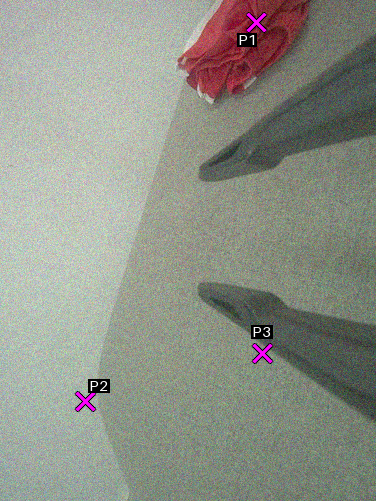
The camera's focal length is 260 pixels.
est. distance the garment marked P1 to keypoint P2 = 82.8 centimetres
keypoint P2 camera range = 66.8 centimetres
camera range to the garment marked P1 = 22.3 centimetres
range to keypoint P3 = 20.1 centimetres
